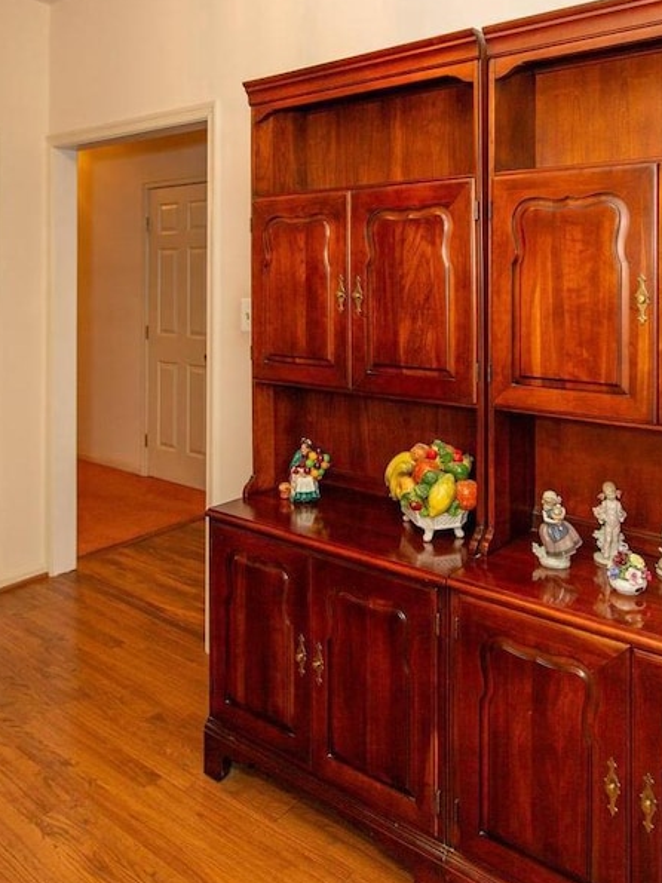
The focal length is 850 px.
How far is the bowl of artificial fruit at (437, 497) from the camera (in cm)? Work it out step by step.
Edges: (431, 442), (431, 542)
Real size ≈ 25.6 cm
Size in pixels = 542 - 442 = 100 px
Distance = focal length × real size / size in pixels = 850 × 25.6 / 100 = 217.6 cm
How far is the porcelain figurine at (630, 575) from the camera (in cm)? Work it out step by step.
Edges: (625, 547), (625, 596)
Real size ≈ 10.4 cm
Size in pixels = 596 - 547 = 49 px
Distance = focal length × real size / size in pixels = 850 × 10.4 / 49 = 180.4 cm
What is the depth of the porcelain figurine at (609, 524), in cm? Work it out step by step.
Edges: (605, 482), (607, 568)
Real size ≈ 20.0 cm
Size in pixels = √((607 - 605)² + (568 - 482)²) = 86 px
Distance = focal length × real size / size in pixels = 850 × 20.0 / 86 = 197.7 cm
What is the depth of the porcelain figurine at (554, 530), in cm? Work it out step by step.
Edges: (558, 494), (543, 567)
Real size ≈ 17.4 cm
Size in pixels = √((558 - 543)² + (567 - 494)²) = 75 px
Distance = focal length × real size / size in pixels = 850 × 17.4 / 75 = 197.2 cm
